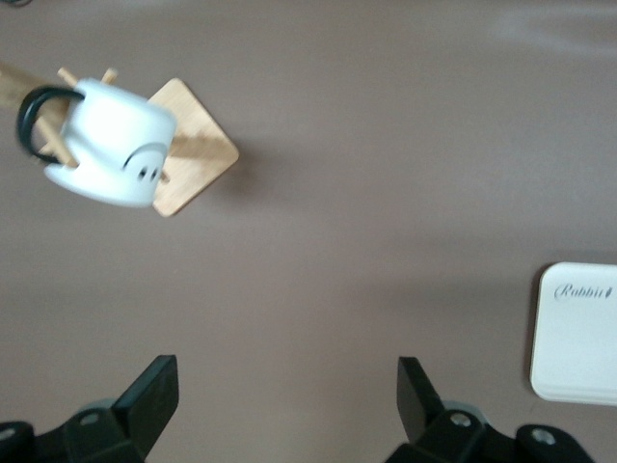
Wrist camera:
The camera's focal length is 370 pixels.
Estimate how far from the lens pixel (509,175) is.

22.8 inches

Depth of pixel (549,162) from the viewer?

22.7 inches

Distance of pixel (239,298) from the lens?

24.1 inches

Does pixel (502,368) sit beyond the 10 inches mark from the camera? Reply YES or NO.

YES

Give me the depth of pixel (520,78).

22.4 inches

